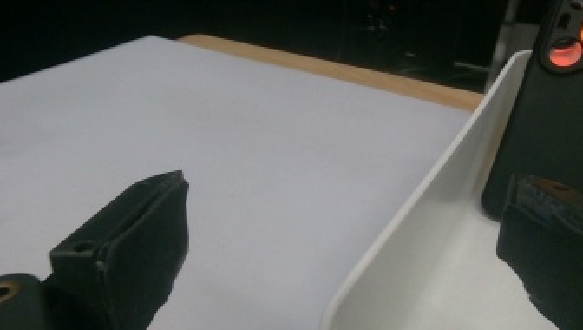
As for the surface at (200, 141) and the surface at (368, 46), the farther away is the surface at (368, 46).
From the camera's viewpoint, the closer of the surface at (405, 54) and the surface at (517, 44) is the surface at (517, 44).
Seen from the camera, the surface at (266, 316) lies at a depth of 0.21 m.
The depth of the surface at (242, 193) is 0.29 m.
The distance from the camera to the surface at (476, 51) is 1.79 m.
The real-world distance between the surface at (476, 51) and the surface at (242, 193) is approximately 1.85 m.
